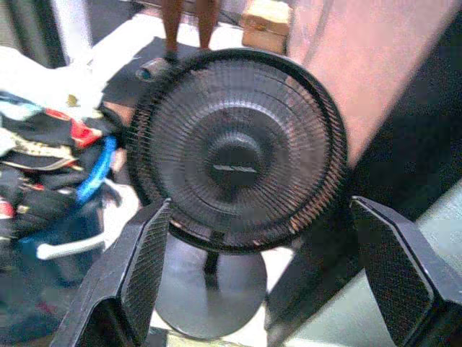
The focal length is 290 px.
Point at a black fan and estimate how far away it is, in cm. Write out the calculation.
Position in the image: (236, 135)
Endpoints: (138, 106), (306, 229)
Size in the image = √((306 - 138)² + (229 - 106)²) = 208 px
Actual size ≈ 33.7 cm
Distance from the camera = focal length × actual size / size in the image = 290 × 33.7 / 208 = 47.0 cm
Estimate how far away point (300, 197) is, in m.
0.489
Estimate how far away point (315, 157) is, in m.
0.458
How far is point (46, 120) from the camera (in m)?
0.340
